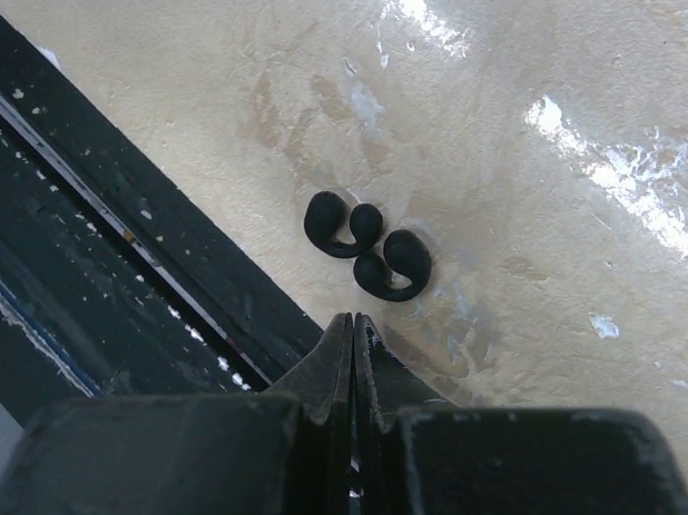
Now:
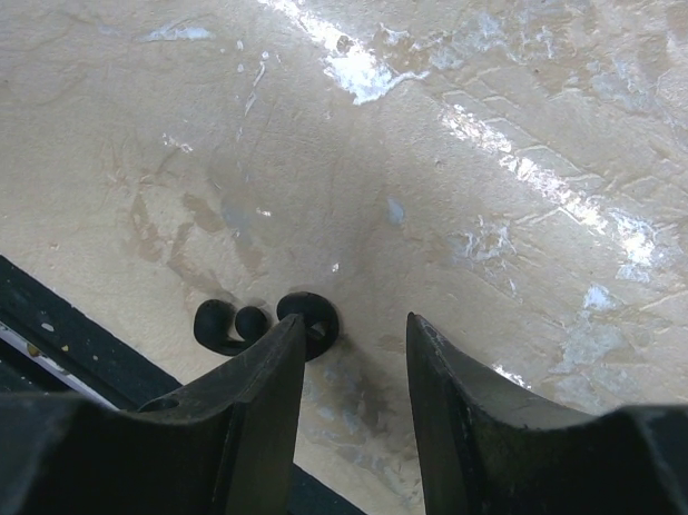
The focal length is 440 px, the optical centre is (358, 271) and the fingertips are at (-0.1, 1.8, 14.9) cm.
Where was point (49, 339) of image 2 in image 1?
[146, 228]
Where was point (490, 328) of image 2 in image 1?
[642, 263]
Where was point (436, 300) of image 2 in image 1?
[582, 223]
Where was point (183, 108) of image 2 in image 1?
out of view
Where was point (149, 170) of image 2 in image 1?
[281, 47]
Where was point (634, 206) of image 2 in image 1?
out of view
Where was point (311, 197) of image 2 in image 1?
[455, 89]
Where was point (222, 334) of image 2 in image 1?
[333, 232]
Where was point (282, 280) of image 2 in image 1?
[406, 181]
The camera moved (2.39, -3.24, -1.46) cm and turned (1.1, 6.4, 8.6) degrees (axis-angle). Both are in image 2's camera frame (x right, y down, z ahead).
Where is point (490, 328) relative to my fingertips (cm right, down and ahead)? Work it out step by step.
In image 1: (642, 263)
Lens distortion: small
Without the rotation = (642, 263) rotated by (-1.1, -6.4, -8.6) degrees = (573, 235)
Disparity in y = 235 − 328 = -93 px
Pixels from centre = 235 − 271 = -36 px
Depth = (focal length × move down − pixels from centre × move ahead) / disparity = (440 × (-3.24) − (-36) × (-1.46)) / (-93) = (-1425.6 − 52.56) / (-93) = -1478.16 / (-93) = 15.9 cm
Right of the camera = (x − centre x) × depth / focal length = (490 − 358) × 15.9 / 440 = 4.8 cm
Down from the camera = (y − centre y) × depth / focal length = (328 − 271) × 15.9 / 440 = 2.1 cm
Offset = (right, down, depth) − fingertips = (4.8, 2.1, 15.9) − (-0.1, 1.8, 14.9) = (4.9, 0.3, 1.0) cm
Between the fingers? maybe
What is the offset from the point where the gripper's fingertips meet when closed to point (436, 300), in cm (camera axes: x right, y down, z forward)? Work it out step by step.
In image 1: (582, 223)
Lens distortion: small
Without the rotation = (582, 223) rotated by (-1.1, -6.4, -8.6) degrees = (515, 206)
Disparity in y = 206 − 300 = -94 px
Pixels from centre = 206 − 271 = -65 px
Depth = (focal length × move down − pixels from centre × move ahead) / disparity = (440 × (-3.24) − (-65) × (-1.46)) / (-94) = (-1425.6 − 94.9) / (-94) = -1520.5 / (-94) = 16.2 cm
Right of the camera = (x − centre x) × depth / focal length = (436 − 358) × 16.2 / 440 = 2.9 cm
Down from the camera = (y − centre y) × depth / focal length = (300 − 271) × 16.2 / 440 = 1.1 cm
Offset = (right, down, depth) − fingertips = (2.9, 1.1, 16.2) − (-0.1, 1.8, 14.9) = (3.0, -0.7, 1.3) cm
Between the fingers? maybe
